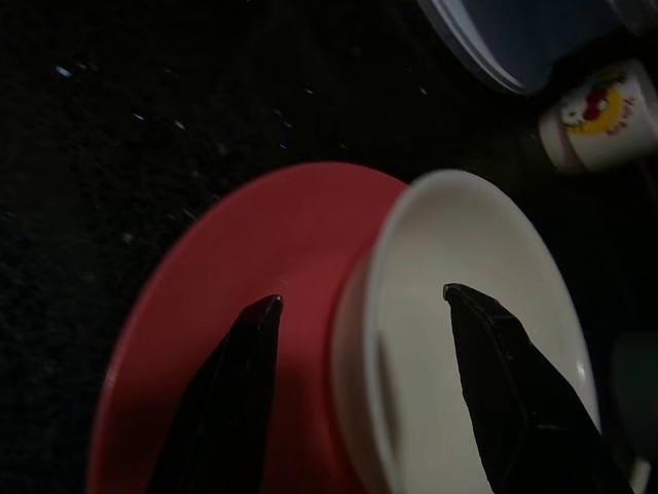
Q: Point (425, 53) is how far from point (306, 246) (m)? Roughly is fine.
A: About 0.20 m.
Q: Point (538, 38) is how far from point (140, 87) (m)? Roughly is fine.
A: About 0.36 m.
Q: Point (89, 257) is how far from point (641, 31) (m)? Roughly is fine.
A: About 0.37 m.
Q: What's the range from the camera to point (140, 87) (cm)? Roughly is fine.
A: About 15 cm.
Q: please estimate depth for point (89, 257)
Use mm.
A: About 123 mm.
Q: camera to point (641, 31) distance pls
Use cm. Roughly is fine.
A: About 29 cm.
